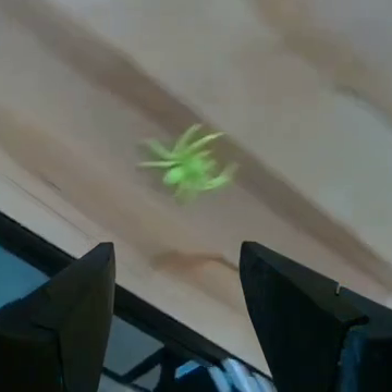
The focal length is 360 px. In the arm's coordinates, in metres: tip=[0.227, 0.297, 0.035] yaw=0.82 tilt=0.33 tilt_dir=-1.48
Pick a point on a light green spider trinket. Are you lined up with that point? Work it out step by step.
Light green spider trinket: at (188, 165)
Where the gripper would land: (200, 185)
Offset right in the image ≈ -0.005 m
Offset up in the image ≈ 0.009 m
Image right, in the arm's axes = (cos(yaw), sin(yaw)) = (cos(0.82), sin(0.82)) = (0.682, 0.731)
Image up, in the arm's axes = (-sin(yaw), cos(yaw)) = (-0.731, 0.682)
Move = offset right × image right + offset up × image up = -0.005 × (0.682, 0.731) + 0.009 × (-0.731, 0.682) = (-0.010, 0.002) m
Goal = tip + move = (0.227, 0.297) + (-0.010, 0.002) = (0.217, 0.299) m
Length of the move = √((-0.010)² + 0.002²) = 0.010 m
Lined up (within 0.02 m)? 0.010 < 0.02, so yes
